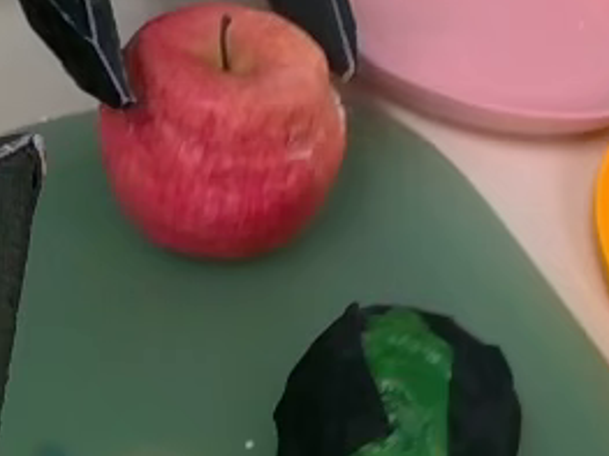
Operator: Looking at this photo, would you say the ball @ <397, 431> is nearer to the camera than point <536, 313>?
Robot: yes
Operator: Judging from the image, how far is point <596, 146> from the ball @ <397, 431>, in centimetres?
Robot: ~21.2 cm
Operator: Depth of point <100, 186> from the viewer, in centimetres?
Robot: ~31.9 cm
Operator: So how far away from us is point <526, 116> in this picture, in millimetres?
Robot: ~365 mm
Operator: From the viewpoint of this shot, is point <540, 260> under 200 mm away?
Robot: no
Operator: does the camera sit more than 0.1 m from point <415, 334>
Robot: yes
